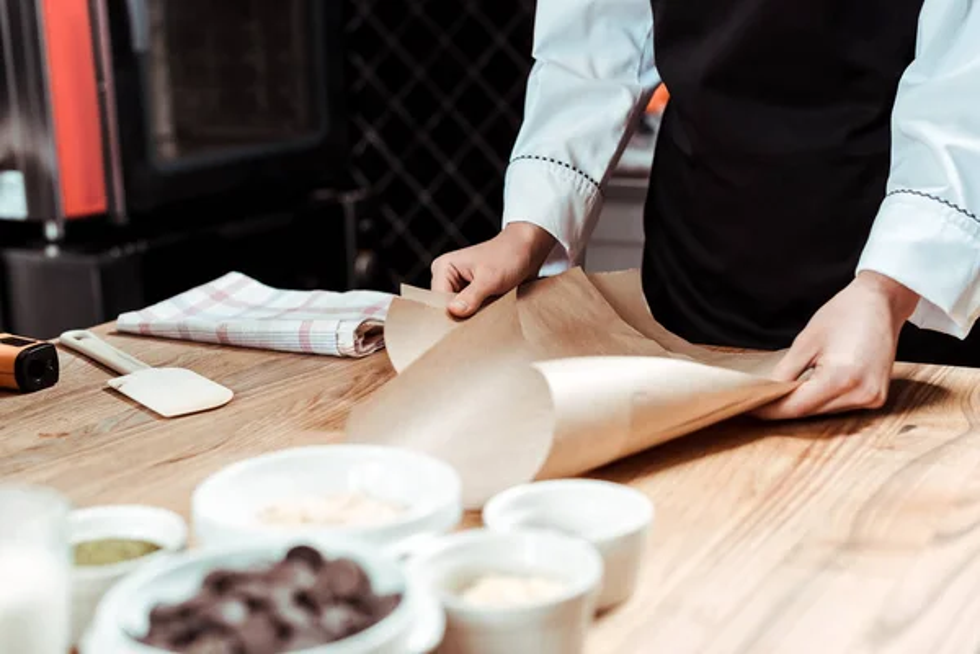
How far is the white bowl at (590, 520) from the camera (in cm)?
79.2
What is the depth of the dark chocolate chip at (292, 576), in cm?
61.2
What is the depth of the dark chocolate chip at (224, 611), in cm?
58.2
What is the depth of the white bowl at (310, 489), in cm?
78.9
